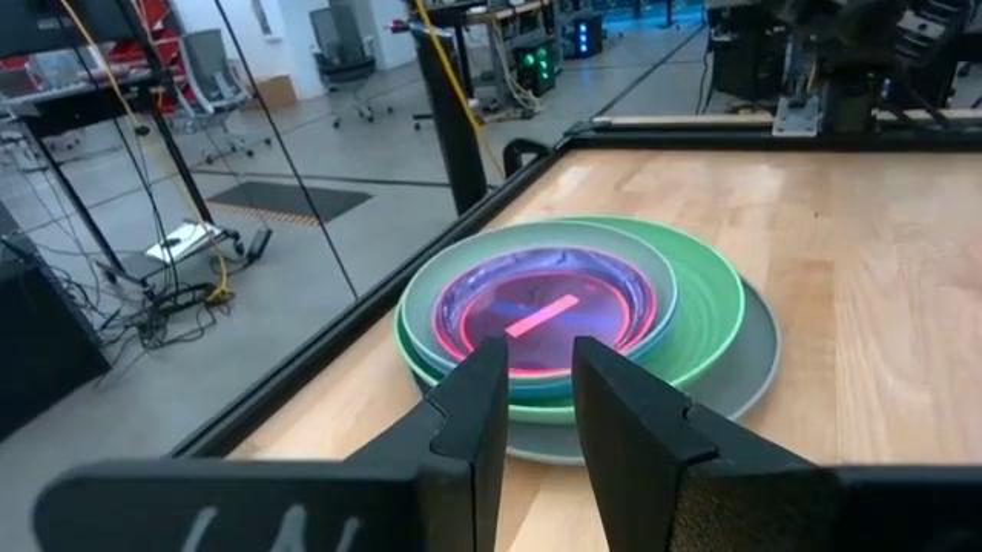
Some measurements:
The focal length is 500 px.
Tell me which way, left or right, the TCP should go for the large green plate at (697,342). right
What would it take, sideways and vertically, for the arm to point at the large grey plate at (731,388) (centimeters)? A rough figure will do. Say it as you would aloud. thirteen centimetres to the right, ten centimetres down
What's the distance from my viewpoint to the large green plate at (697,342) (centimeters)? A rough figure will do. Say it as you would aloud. thirty-one centimetres
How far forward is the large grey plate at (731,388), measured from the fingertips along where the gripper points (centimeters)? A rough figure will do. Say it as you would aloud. fifteen centimetres
